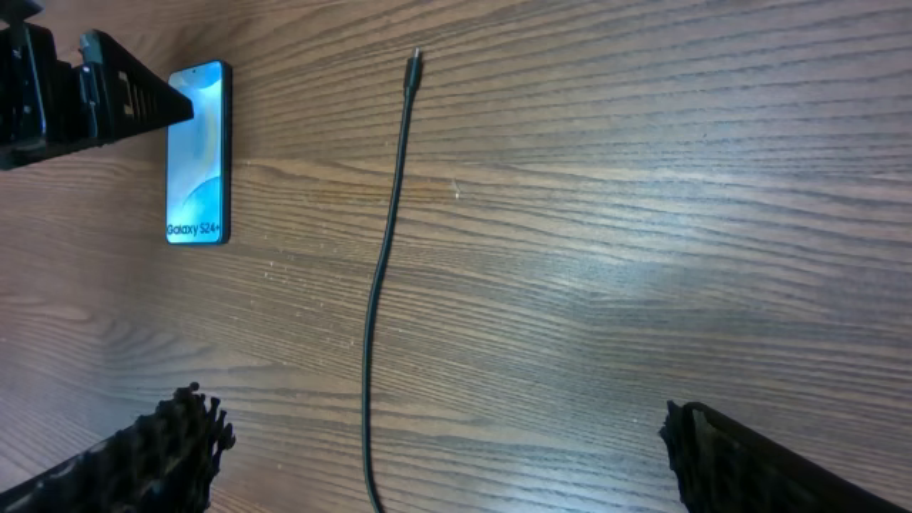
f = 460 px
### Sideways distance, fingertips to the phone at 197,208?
left by 22.2cm

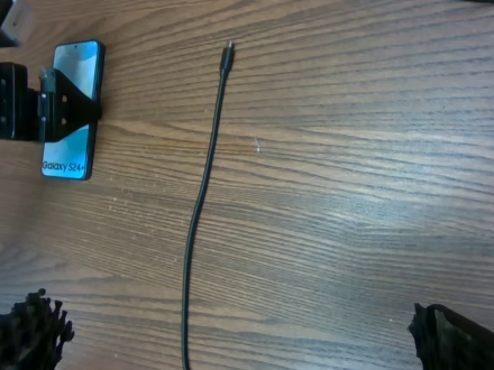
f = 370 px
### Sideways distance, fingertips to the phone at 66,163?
left by 20.3cm

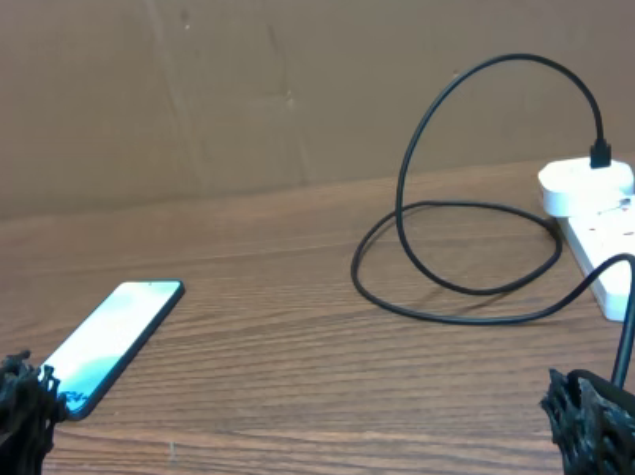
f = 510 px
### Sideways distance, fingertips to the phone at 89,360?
left by 17.9cm

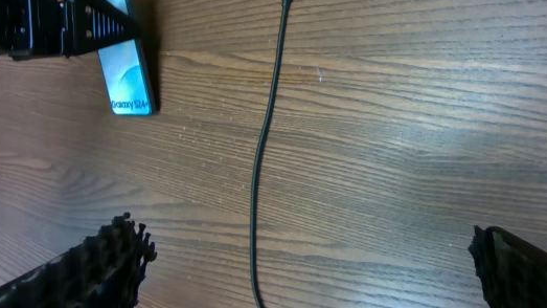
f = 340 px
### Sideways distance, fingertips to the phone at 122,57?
left by 21.2cm

